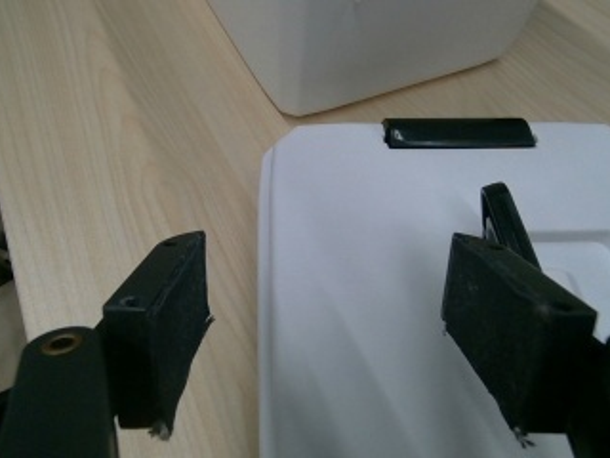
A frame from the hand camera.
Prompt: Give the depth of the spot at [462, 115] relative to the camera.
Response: Roughly 0.238 meters from the viewpoint.

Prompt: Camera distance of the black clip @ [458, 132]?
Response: It's 0.185 meters away.

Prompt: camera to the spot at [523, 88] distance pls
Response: 0.254 meters.

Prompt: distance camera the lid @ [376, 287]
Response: 0.148 meters from the camera.

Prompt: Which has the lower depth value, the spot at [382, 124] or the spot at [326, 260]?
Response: The spot at [326, 260] is closer to the camera.

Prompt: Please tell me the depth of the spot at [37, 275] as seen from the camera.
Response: 0.167 meters, roughly.

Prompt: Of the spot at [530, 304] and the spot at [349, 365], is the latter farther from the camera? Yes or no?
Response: Yes.

